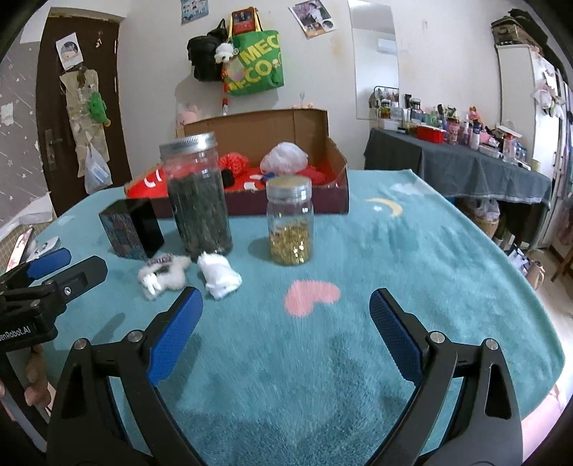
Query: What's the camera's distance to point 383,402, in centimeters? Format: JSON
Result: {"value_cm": 9.1}
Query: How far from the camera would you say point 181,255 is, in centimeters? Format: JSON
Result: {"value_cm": 23.5}
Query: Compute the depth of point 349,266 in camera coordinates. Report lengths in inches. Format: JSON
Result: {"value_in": 8.1}
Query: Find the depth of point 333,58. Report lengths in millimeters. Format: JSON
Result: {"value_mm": 1023}
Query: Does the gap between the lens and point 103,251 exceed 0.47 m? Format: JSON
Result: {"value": false}
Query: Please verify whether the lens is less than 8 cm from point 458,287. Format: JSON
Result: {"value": false}
